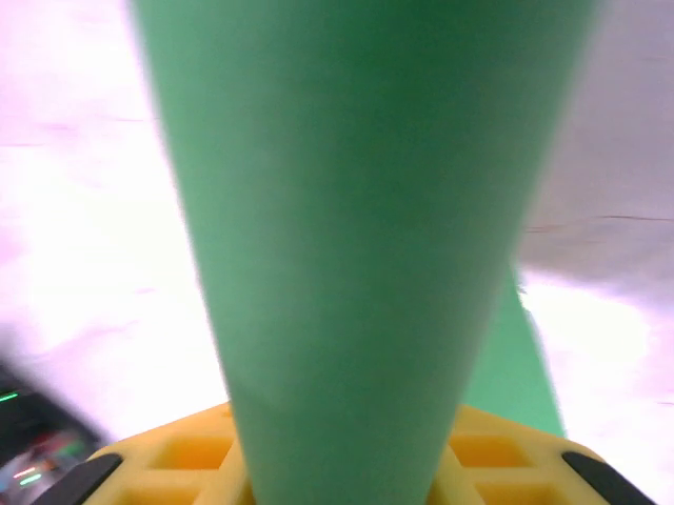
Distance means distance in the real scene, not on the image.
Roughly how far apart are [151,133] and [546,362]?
6.27 inches

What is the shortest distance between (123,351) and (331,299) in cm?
25.2

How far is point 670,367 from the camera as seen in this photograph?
0.104m

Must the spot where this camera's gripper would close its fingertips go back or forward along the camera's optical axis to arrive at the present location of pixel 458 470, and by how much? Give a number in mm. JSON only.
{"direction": "back", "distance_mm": 34}

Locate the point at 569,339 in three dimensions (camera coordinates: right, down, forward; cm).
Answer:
(6.6, 2.4, 11.4)

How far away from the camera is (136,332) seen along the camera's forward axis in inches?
9.22

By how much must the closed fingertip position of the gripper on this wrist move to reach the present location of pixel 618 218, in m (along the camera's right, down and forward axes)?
(0.065, -0.043, 0.003)

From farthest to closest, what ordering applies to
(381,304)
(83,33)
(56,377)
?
(56,377), (83,33), (381,304)

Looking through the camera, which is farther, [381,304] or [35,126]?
[35,126]

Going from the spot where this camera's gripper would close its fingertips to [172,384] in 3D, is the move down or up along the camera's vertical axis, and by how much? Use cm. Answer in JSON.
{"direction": "down", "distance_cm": 4.1}

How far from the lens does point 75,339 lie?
282 millimetres

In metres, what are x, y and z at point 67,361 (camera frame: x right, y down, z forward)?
(-0.197, 0.080, 0.306)

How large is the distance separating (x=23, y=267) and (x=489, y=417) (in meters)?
0.308

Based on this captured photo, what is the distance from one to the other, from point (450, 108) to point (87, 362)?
1.056 feet

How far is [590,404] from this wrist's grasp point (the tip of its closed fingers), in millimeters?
78

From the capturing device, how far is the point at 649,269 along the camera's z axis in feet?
0.319

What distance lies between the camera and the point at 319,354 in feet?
0.151

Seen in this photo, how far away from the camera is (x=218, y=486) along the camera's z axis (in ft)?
0.185

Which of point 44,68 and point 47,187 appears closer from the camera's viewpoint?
point 44,68

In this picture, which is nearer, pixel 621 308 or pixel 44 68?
pixel 621 308

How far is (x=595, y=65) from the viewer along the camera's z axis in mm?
86

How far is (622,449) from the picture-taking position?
0.392 ft

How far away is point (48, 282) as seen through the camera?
0.264 metres

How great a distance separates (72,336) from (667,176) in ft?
1.066

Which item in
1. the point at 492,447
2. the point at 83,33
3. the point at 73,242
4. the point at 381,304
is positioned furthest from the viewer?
the point at 73,242

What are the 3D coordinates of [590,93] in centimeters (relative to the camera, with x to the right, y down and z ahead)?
(5.6, -3.5, 8.9)

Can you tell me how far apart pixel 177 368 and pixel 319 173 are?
0.720 feet
